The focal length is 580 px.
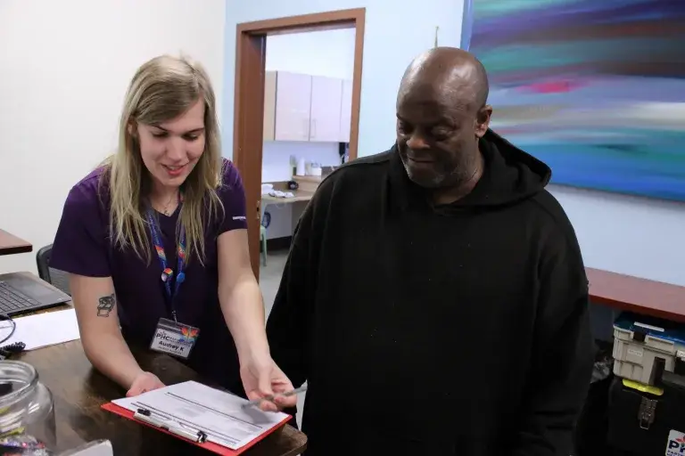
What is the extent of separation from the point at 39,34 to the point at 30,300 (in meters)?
2.20

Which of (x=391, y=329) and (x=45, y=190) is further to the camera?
(x=45, y=190)

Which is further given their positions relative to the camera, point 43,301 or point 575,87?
point 575,87

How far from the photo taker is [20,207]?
11.3 feet

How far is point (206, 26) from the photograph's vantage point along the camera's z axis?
3947 millimetres

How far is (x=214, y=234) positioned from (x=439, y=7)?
1.98m

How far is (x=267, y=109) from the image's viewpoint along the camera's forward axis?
5.56m

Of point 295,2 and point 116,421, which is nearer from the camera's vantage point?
point 116,421

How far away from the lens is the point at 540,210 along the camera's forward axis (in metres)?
1.14

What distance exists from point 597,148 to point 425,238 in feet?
5.17

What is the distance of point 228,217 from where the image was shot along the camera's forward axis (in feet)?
4.66

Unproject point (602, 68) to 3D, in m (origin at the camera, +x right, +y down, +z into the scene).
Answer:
(1.07, -0.66, 2.37)

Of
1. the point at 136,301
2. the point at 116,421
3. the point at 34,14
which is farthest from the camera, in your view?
the point at 34,14

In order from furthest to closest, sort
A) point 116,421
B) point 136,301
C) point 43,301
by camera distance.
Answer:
point 43,301 > point 136,301 > point 116,421

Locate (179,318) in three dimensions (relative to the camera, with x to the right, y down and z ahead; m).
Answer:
(-0.40, 0.22, 1.41)

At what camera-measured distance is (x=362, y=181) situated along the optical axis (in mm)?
1275

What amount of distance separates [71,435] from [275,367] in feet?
1.33

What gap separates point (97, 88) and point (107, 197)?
265cm

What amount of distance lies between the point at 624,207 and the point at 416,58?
65.6 inches

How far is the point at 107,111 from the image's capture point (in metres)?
3.67

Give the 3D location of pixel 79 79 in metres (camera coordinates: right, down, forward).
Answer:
(-1.61, -0.91, 3.52)

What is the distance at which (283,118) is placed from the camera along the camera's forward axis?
569 centimetres

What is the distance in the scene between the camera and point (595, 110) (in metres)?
2.40
